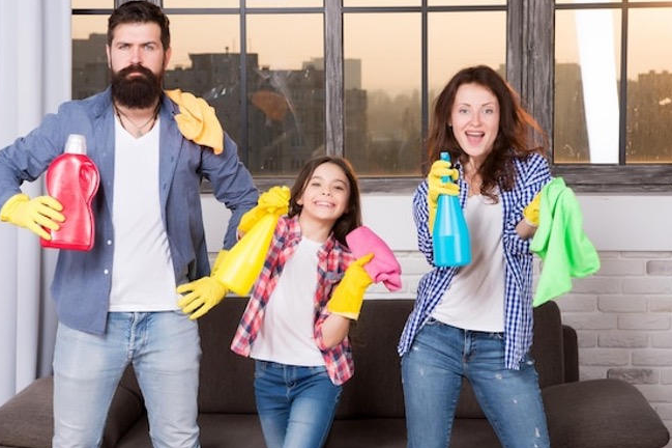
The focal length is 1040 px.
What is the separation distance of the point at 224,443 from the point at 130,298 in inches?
27.6

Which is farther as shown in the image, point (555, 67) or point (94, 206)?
point (555, 67)

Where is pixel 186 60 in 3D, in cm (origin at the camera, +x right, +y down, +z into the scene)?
(-54, -59, 375)

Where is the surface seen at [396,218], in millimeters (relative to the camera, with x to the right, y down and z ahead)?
(207, -20, 3580)

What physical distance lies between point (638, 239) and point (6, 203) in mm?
2158

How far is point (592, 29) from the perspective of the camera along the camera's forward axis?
3700 millimetres

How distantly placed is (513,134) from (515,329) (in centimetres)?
47

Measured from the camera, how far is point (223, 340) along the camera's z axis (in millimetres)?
3326

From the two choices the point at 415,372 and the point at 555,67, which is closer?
the point at 415,372

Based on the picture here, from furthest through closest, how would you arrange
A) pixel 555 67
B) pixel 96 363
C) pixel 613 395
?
pixel 555 67 → pixel 613 395 → pixel 96 363

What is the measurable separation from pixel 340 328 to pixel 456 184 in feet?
1.42

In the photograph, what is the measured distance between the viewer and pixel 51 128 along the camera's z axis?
8.03ft

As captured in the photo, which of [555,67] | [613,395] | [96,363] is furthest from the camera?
[555,67]

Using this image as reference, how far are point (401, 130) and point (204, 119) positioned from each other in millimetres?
1378

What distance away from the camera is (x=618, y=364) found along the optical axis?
364 centimetres

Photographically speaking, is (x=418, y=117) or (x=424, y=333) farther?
(x=418, y=117)

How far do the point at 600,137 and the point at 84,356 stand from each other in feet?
7.03

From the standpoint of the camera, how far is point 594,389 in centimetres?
309

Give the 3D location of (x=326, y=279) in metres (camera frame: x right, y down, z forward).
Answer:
(-0.02, 0.14, 2.55)

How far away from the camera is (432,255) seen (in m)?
2.44

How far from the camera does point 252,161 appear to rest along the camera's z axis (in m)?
3.78

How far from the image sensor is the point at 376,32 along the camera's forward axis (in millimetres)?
3727

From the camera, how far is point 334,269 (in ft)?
8.42
